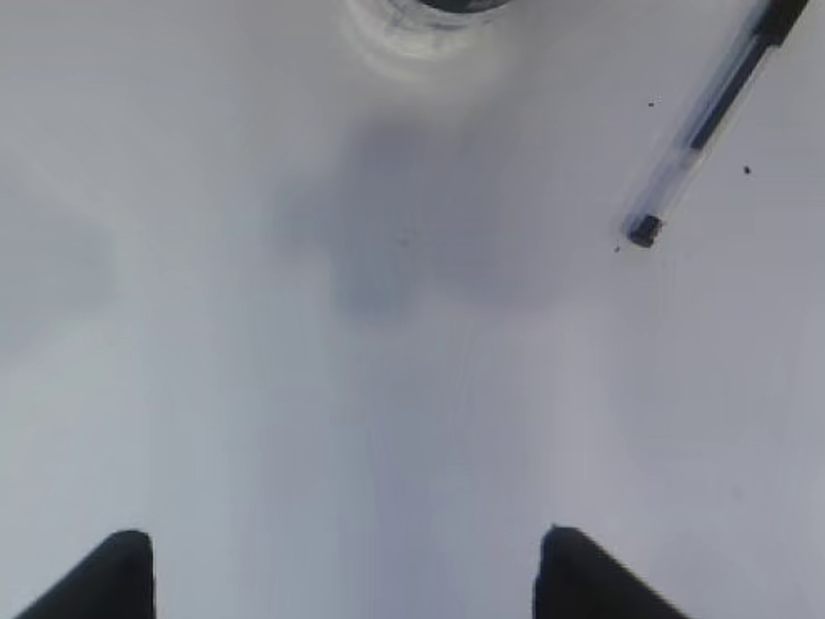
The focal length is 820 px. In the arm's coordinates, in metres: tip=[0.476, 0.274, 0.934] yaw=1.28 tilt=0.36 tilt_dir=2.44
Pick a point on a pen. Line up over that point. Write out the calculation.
Pen: at (745, 70)
Spot straight below the gripper: (269, 445)
Offset right in the picture ≈ 0.167 m
Offset up in the picture ≈ 0.131 m
Picture right, in the arm's axes = (cos(yaw), sin(yaw)) = (cos(1.28), sin(1.28)) = (0.287, 0.958)
Picture up, in the arm's axes = (-sin(yaw), cos(yaw)) = (-0.958, 0.287)
Move = offset right · picture right + offset up · picture up = 0.167 · (0.287, 0.958) + 0.131 · (-0.958, 0.287) = (-0.078, 0.198) m
Target = tip + move = (0.476, 0.274) + (-0.078, 0.198) = (0.398, 0.472) m
Distance to move = √((-0.078)² + 0.198²) = 0.213 m
Lined up before moving (within 0.02 m)? 0.213 ≥ 0.02, so no
